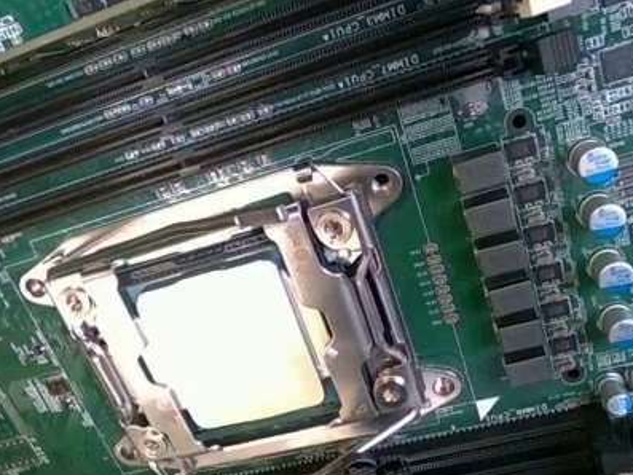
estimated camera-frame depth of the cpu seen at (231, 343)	15.6 cm.
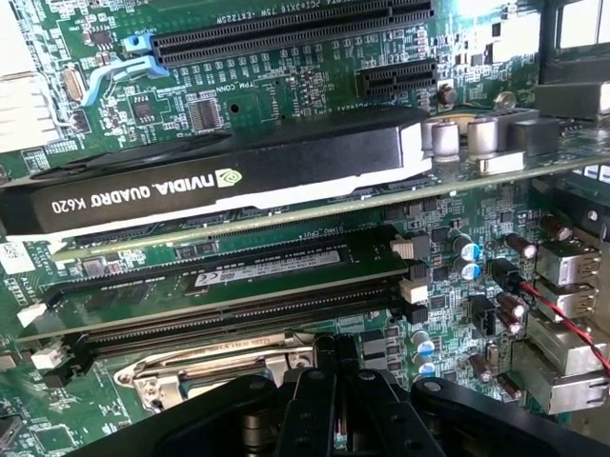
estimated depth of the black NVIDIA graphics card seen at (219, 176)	7.1 cm.
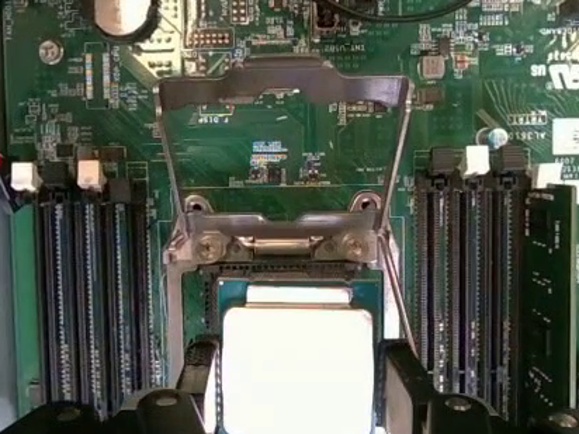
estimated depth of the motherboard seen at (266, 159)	17.9 cm.
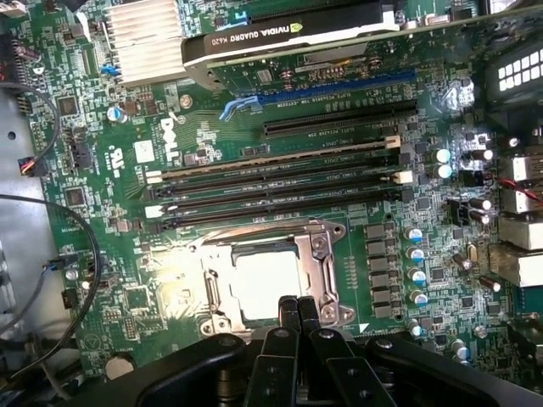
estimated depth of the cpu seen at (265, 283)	21.1 cm.
